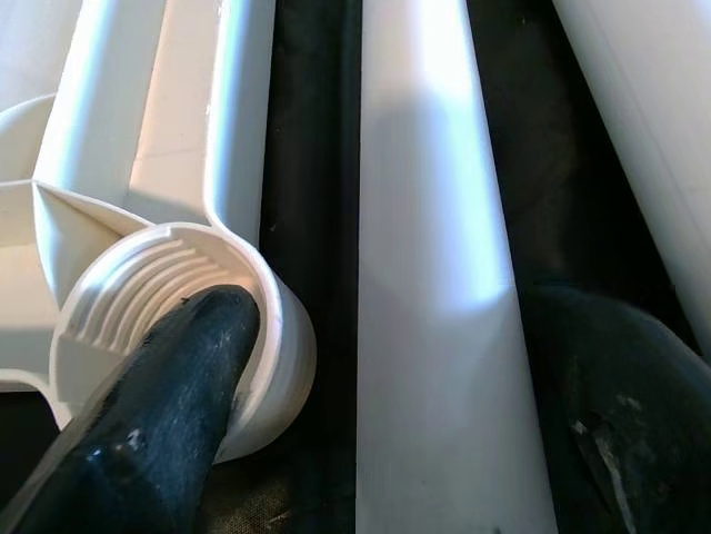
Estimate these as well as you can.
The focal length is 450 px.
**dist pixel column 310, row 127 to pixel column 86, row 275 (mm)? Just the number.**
81

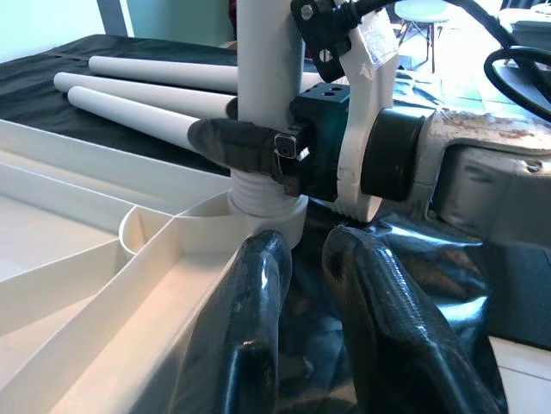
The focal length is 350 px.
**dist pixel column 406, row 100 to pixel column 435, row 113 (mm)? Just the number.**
344

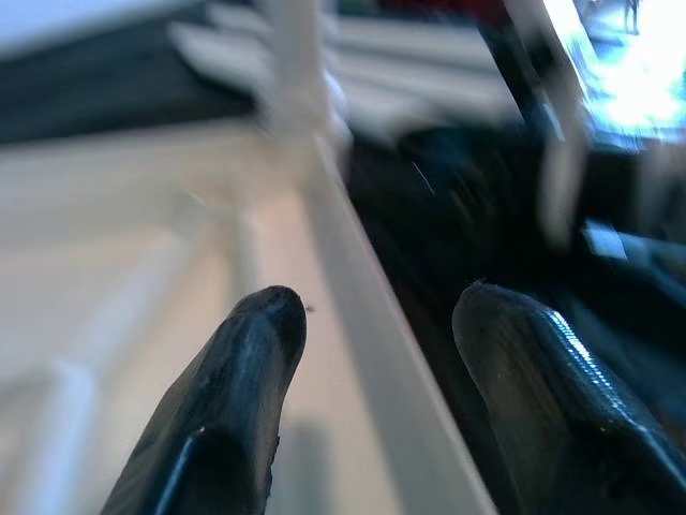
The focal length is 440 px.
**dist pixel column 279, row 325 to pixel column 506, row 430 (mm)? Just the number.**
47

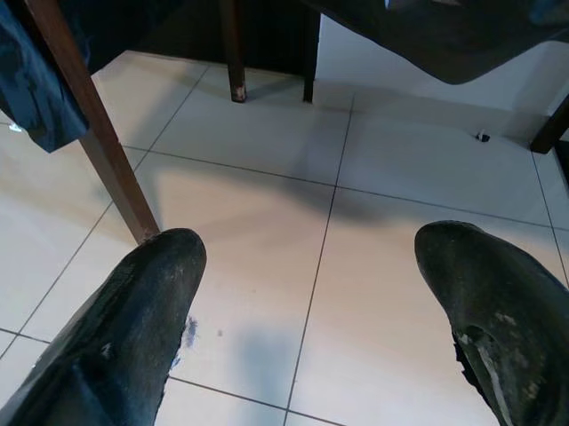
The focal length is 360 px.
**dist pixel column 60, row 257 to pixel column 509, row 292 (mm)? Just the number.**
886

